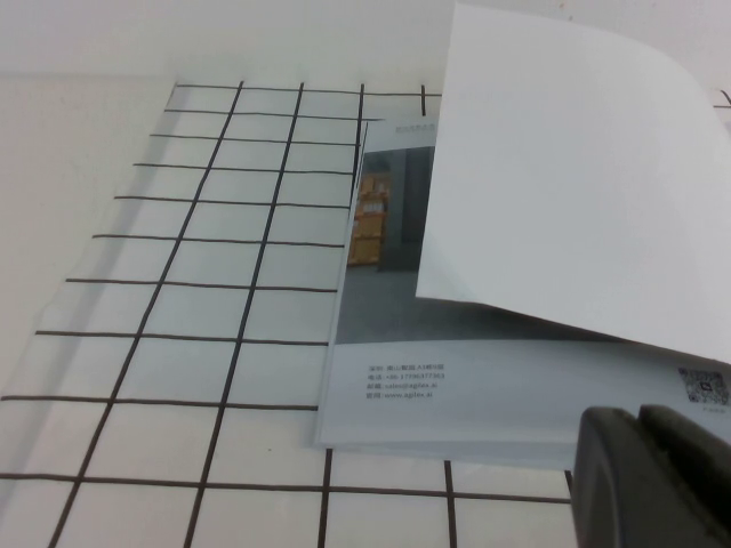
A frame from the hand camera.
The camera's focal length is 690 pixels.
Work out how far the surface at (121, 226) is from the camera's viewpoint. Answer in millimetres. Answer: 422 millimetres.
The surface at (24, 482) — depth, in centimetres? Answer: Somewhere near 28.8 centimetres.
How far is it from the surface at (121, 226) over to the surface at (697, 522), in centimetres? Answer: They're about 39.6 centimetres apart.
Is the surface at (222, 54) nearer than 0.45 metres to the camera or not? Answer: No.
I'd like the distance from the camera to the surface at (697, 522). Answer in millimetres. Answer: Its depth is about 76 millimetres.
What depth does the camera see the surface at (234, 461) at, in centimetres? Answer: I'd estimate 29.3 centimetres.
